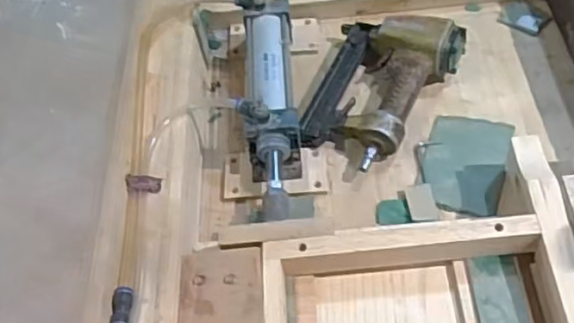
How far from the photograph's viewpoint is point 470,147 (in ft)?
2.367

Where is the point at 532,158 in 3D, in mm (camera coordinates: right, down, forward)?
(254, -3, 627)

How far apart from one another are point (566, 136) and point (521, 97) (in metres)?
0.076

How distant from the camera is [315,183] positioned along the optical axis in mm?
709

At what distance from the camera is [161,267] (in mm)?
583

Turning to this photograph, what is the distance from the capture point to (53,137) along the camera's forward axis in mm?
588

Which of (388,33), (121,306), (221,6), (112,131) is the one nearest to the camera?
(121,306)

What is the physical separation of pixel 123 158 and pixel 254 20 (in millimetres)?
269

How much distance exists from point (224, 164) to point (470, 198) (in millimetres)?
291

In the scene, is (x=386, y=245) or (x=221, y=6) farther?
(x=221, y=6)

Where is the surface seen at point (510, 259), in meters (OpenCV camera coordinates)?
(0.227, 0.100, 0.614)

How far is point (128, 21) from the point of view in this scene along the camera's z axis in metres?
0.699

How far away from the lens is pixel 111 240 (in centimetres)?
56.6

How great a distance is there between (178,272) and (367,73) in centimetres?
38.2

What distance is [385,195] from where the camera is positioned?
2.299 feet

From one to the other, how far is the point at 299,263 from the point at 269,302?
0.051 meters

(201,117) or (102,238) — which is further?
(201,117)

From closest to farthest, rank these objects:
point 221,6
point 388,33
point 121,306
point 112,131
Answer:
point 121,306, point 112,131, point 388,33, point 221,6

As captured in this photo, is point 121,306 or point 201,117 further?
point 201,117

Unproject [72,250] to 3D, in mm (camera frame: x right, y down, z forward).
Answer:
(-186, 77, 526)

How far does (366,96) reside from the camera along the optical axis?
0.786 metres

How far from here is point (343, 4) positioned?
866 millimetres

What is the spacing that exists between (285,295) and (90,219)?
0.203 metres
